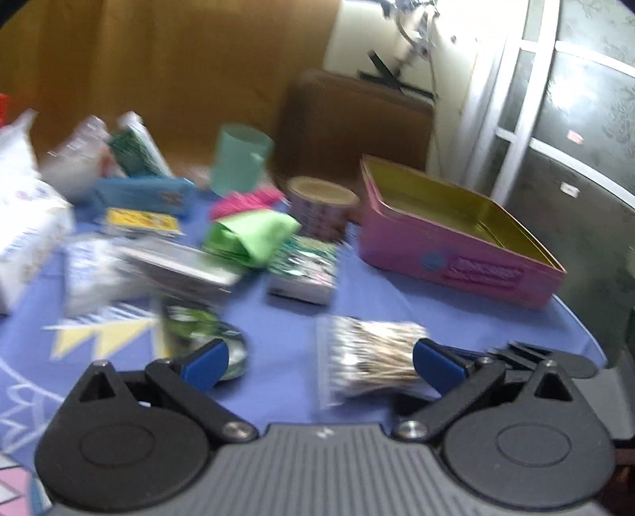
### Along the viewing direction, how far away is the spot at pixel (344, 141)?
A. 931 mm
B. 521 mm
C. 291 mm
B

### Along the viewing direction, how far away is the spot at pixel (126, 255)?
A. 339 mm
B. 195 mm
B

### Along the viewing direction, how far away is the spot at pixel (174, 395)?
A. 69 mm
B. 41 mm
A

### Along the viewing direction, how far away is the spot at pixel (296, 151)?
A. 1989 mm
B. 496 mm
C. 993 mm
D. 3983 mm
B

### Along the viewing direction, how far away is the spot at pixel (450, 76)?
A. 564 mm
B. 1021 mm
A

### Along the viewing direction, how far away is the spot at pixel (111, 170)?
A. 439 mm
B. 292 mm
B

